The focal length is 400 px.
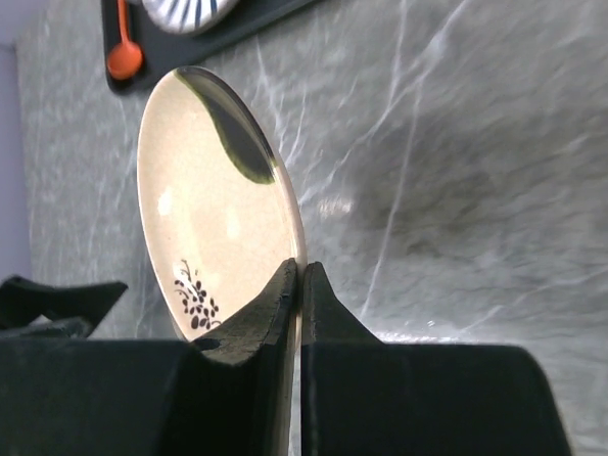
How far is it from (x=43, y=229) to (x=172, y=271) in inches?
21.63

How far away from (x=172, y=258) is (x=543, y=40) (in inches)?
9.77

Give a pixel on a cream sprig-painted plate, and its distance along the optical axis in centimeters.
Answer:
(212, 213), 21.2 centimeters

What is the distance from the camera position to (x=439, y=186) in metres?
0.26

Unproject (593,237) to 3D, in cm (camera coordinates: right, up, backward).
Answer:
(15.4, -0.5, -20.7)

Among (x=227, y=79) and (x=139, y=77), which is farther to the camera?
(x=139, y=77)

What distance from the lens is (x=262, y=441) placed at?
66 millimetres

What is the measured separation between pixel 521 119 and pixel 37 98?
0.73 meters

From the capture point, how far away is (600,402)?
0.21 meters

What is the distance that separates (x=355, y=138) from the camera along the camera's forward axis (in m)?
0.29

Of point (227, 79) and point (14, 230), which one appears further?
point (14, 230)

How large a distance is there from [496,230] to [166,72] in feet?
1.20

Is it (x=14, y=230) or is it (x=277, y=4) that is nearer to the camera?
(x=277, y=4)

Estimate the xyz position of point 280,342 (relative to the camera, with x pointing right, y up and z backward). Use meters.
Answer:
(-0.005, -0.022, -0.079)

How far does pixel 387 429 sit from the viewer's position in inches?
1.17

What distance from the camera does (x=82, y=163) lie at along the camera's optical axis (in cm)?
57.0

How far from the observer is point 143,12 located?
1.494 feet

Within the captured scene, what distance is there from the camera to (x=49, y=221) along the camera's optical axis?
2.141 feet
